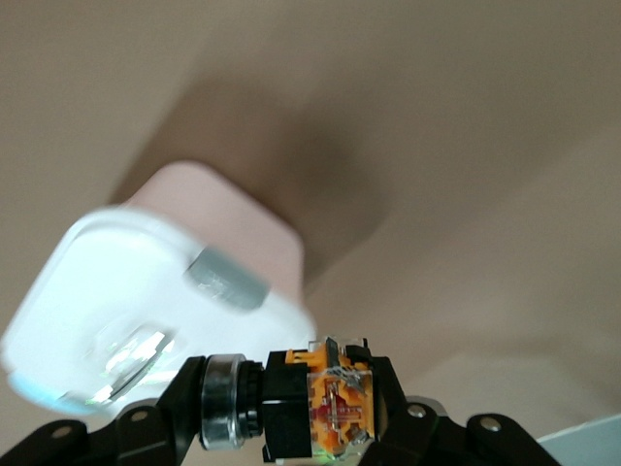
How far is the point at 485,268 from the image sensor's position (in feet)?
1.548

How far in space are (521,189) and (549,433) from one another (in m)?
0.590

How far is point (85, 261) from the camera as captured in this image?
299 millimetres

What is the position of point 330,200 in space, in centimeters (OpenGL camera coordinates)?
(2.0, 3.9, -42.7)

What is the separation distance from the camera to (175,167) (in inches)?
15.10

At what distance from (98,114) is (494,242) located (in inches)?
18.13

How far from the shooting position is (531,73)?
326mm

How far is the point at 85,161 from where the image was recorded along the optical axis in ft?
1.378

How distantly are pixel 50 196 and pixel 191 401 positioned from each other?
437 millimetres

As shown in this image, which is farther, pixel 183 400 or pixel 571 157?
pixel 571 157

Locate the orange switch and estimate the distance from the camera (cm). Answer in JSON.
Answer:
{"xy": [324, 404], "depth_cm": 13.3}

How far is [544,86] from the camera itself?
13.05 inches

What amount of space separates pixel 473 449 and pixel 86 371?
17.05 inches

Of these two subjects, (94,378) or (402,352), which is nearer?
(94,378)

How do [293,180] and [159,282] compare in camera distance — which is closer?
[159,282]

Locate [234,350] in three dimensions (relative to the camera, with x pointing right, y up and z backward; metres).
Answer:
(-0.075, -0.111, -0.358)

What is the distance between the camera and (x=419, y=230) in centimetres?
44.3

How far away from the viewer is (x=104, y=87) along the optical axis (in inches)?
14.39
